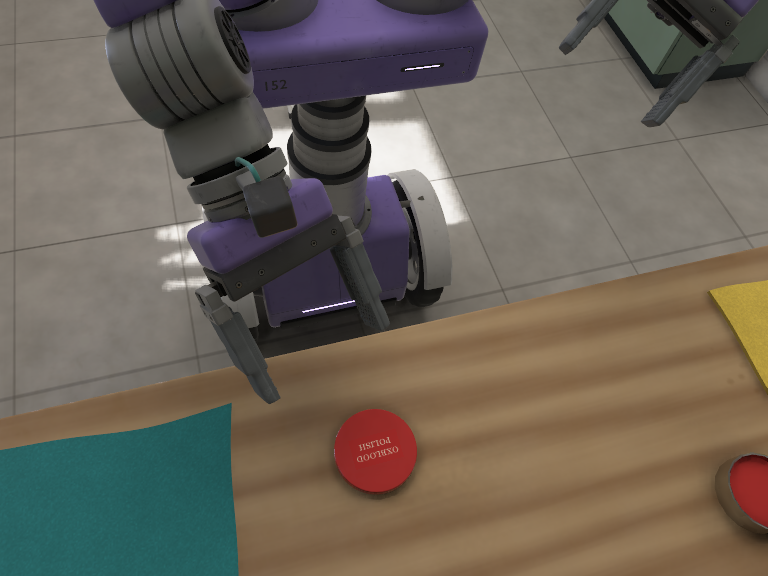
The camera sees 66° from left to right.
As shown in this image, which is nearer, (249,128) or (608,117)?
(249,128)

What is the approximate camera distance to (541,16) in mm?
2367

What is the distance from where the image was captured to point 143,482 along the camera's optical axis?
497mm

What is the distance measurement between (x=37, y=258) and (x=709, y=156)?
2.168 meters

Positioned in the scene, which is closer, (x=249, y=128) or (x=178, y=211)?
(x=249, y=128)

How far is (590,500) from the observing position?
52.8 cm

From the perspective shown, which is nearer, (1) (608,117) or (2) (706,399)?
(2) (706,399)

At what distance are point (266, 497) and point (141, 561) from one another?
10.6cm

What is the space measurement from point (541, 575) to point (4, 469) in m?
0.458

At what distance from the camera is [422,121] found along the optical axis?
2.004 metres

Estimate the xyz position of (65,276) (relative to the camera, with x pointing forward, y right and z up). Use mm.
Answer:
(1578, -855, 31)

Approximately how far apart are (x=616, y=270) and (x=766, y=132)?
951 mm

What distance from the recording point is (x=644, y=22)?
2.113 metres

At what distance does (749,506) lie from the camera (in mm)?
525

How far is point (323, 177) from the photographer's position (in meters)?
1.100

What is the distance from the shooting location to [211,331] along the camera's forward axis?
1.541 metres

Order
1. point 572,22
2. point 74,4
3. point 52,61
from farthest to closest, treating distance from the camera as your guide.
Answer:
1. point 572,22
2. point 74,4
3. point 52,61

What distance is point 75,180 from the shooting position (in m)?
1.737

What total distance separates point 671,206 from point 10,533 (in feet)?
6.460

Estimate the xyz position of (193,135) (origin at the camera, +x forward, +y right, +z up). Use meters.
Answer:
(0.379, -0.123, 0.098)

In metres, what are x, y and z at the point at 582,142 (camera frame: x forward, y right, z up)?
(2.032, 0.686, 0.503)

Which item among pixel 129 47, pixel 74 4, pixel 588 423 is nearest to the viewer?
pixel 129 47

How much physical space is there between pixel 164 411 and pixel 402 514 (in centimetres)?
23.1
